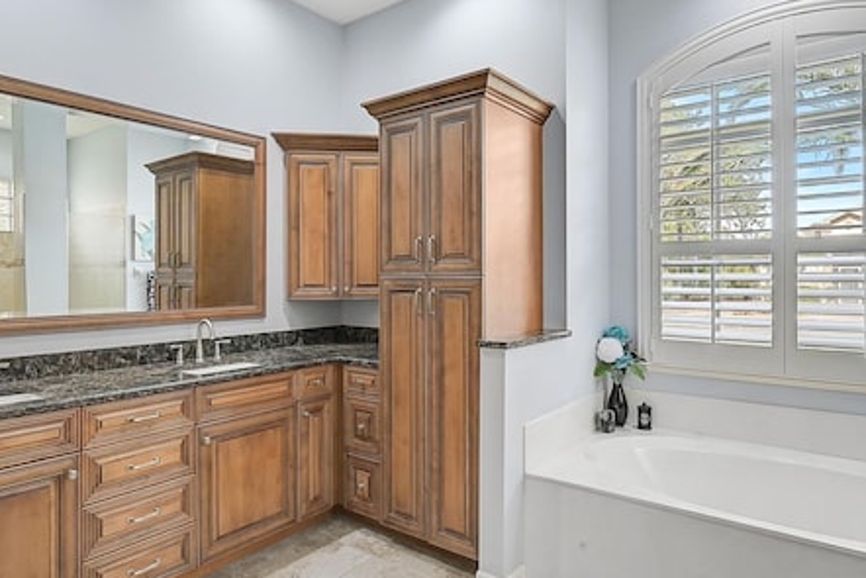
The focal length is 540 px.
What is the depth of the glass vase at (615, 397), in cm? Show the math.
Edges: (613, 375), (621, 427)
True size ≈ 30.5 cm
Apparent size = sqrt((621 - 613)^2 + (427 - 375)^2) = 53 px
Depth = focal length * true size / apparent size = 540 * 30.5 / 53 = 310.8 cm
